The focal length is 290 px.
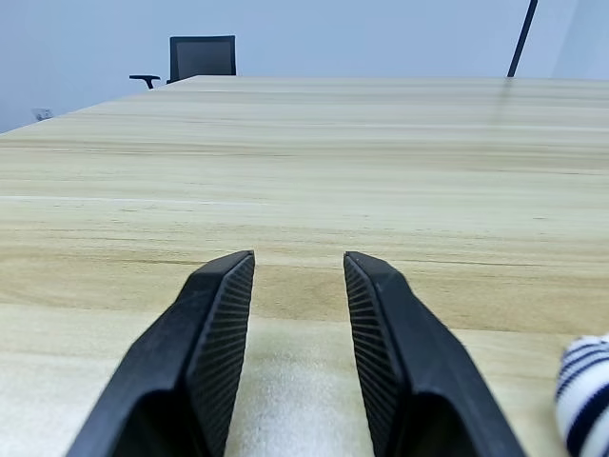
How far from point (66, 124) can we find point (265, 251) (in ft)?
1.217

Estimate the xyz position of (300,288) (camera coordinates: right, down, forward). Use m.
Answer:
(-0.002, 0.018, 0.124)

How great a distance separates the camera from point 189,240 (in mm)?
153

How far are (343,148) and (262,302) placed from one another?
19.5cm

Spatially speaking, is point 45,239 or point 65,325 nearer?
point 65,325

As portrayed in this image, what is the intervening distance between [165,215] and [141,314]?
0.252ft

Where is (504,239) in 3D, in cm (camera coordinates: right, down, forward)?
(10.3, -0.3, 14.9)

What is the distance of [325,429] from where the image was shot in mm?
81

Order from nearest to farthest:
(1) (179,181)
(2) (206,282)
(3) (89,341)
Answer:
(2) (206,282)
(3) (89,341)
(1) (179,181)

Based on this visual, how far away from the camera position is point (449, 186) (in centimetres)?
19.9

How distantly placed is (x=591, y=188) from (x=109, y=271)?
0.295m

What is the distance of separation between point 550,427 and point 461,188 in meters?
0.153

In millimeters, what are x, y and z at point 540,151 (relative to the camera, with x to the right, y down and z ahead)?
(201, -81, 248)

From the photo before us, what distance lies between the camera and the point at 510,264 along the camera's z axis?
5.29 inches

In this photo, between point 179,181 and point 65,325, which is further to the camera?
point 179,181

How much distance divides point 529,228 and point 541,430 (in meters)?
0.114

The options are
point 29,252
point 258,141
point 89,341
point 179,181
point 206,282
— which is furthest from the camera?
point 258,141

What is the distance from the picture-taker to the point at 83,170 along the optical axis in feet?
0.743

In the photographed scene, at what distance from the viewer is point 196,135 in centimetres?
30.5

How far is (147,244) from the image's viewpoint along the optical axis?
0.151 metres

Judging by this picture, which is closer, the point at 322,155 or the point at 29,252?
the point at 29,252

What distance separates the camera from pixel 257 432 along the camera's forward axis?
8.0cm

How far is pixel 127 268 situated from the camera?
0.445 feet
